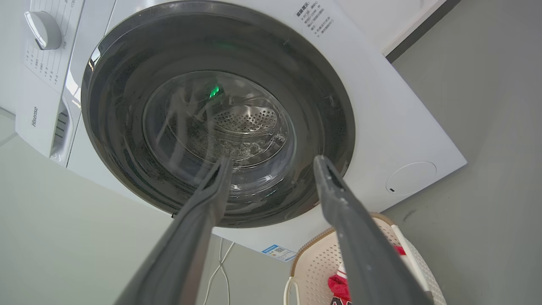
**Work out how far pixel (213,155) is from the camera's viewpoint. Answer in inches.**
19 in

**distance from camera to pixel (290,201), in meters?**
0.48 m

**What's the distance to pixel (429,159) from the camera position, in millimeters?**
452 mm

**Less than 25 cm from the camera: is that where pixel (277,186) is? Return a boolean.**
false

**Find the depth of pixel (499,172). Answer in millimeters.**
425 mm

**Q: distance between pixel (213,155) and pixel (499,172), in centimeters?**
63 cm

